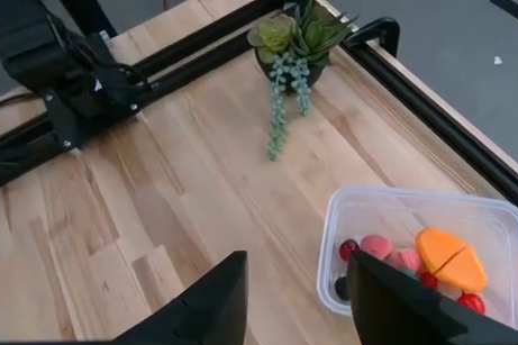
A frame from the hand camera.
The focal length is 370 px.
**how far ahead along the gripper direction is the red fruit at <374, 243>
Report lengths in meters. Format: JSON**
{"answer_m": 0.248}

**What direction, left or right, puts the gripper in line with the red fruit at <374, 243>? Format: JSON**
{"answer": "right"}

